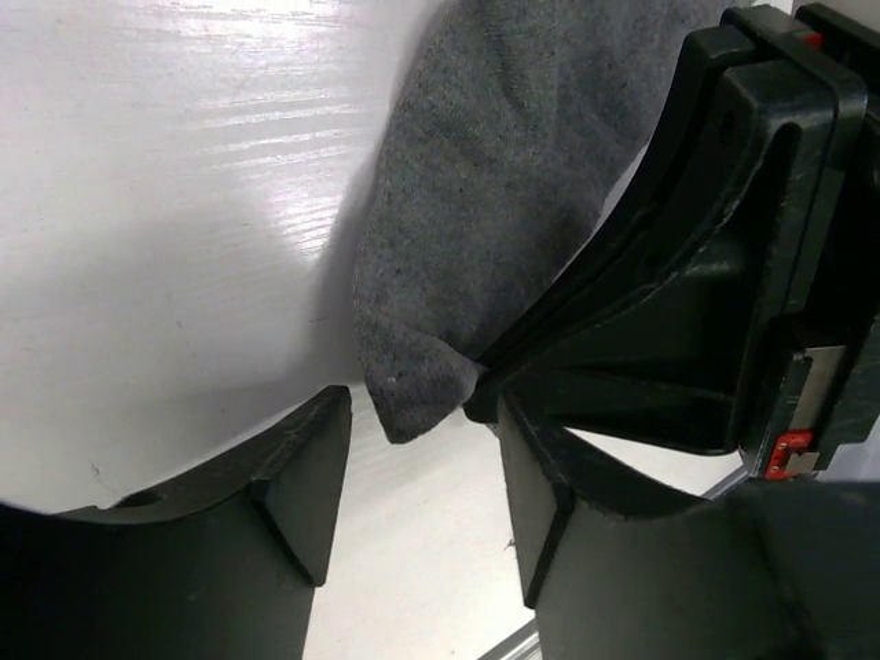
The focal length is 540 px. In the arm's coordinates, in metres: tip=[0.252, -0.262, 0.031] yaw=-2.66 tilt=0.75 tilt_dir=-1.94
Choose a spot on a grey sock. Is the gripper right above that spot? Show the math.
Grey sock: pixel (530, 103)
Spot straight below the gripper: (413, 389)
Error right in the picture ≈ 0.049 m
Error up in the picture ≈ 0.074 m
Picture right, in the arm's axes = (cos(yaw), sin(yaw)) = (cos(-2.66), sin(-2.66)) = (-0.886, -0.463)
Picture up, in the arm's axes = (-sin(yaw), cos(yaw)) = (0.463, -0.886)
Move = error right × picture right + error up × picture up = 0.049 × (-0.886, -0.463) + 0.074 × (0.463, -0.886) = (-0.009, -0.088) m
Target = tip + move = (0.252, -0.262) + (-0.009, -0.088) = (0.243, -0.350) m
Distance to move = √((-0.009)² + (-0.088)²) = 0.088 m
Lined up (within 0.02 m)? 0.088 ≥ 0.02, so no
